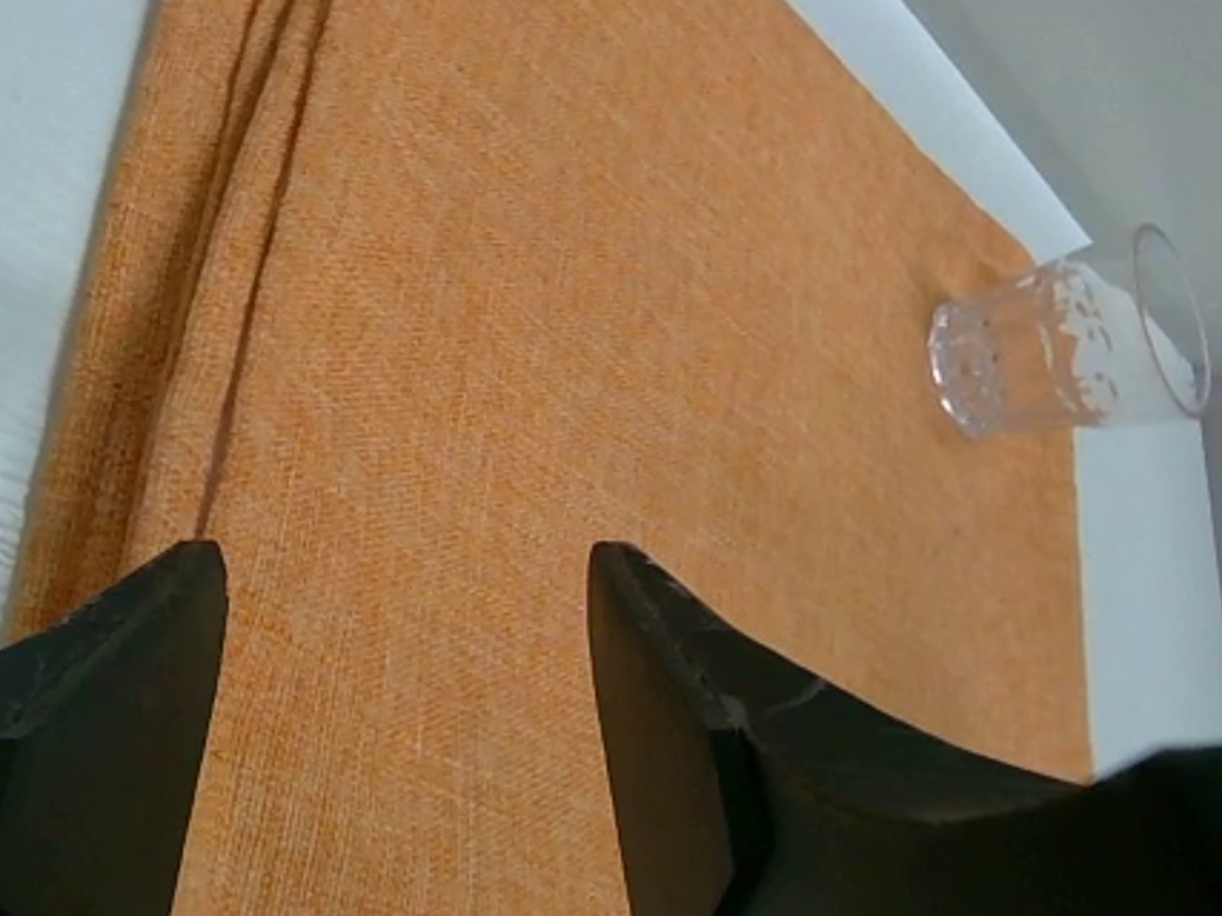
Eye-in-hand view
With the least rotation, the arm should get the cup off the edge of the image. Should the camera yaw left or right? Left.
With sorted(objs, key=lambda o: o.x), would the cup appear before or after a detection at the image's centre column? After.
